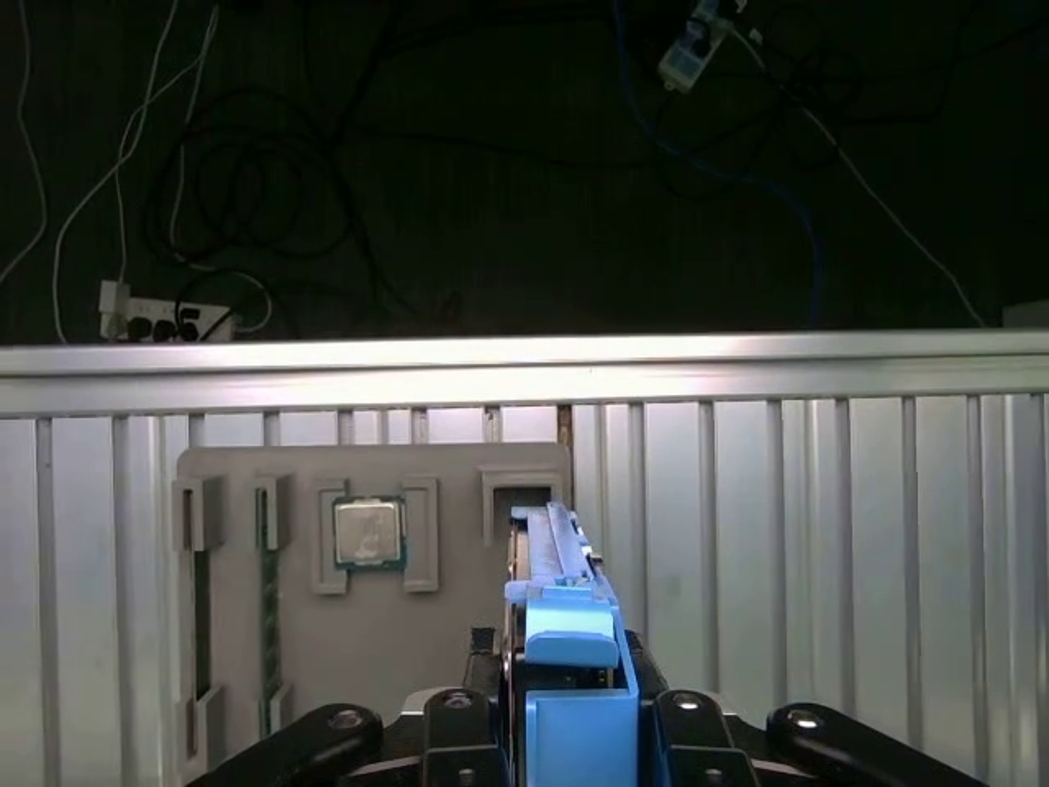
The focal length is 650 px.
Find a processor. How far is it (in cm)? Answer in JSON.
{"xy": [369, 532], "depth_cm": 33.2}
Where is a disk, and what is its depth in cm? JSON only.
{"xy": [556, 566], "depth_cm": 16.4}
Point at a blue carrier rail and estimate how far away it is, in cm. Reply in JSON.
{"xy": [581, 732], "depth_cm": 11.5}
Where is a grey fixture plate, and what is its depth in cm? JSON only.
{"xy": [445, 476], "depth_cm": 34.3}
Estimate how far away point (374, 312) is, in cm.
117.7
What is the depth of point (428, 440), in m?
0.353
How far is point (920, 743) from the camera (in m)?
0.373
